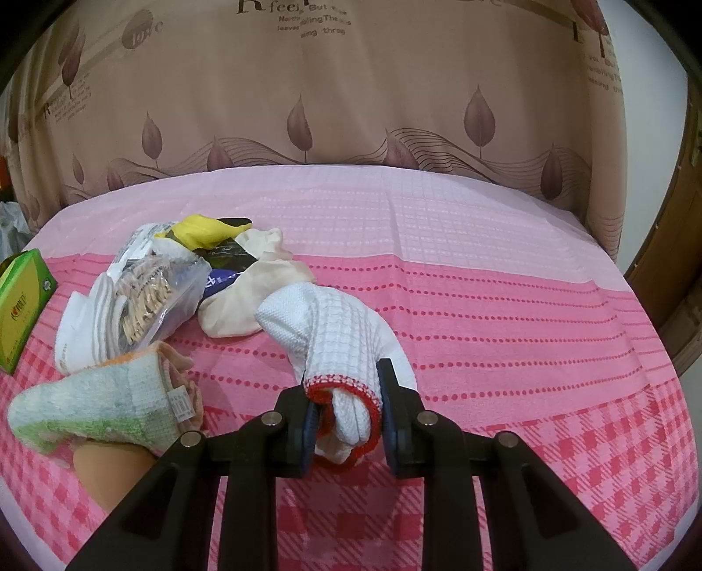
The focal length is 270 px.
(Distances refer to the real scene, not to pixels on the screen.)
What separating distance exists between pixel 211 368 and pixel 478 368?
163 mm

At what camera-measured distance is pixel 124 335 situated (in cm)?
11.4

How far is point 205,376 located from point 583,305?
0.328m

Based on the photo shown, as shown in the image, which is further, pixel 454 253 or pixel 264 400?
pixel 454 253

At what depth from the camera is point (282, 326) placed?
0.124 m

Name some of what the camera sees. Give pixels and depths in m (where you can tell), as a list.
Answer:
- clothespin bag (153, 289): 0.136 m
- cream cloth (259, 289): 0.168 m
- green towel (88, 408)
- white cloth (338, 333): 0.106 m

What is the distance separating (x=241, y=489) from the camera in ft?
0.164

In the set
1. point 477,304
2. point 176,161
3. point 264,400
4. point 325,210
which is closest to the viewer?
point 264,400

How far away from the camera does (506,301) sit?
19.1 cm

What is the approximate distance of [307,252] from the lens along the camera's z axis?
22.0 centimetres

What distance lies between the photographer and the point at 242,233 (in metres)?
0.203

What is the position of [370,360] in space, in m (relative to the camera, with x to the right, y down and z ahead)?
(0.008, 0.023, 0.102)

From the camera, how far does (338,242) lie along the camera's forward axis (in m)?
0.230

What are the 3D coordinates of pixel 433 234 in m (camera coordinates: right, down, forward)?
(0.081, -0.063, 0.247)

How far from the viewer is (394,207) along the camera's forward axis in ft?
0.917

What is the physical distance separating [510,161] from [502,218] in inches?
4.77

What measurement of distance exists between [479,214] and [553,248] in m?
0.103

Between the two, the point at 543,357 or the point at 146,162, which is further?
the point at 146,162
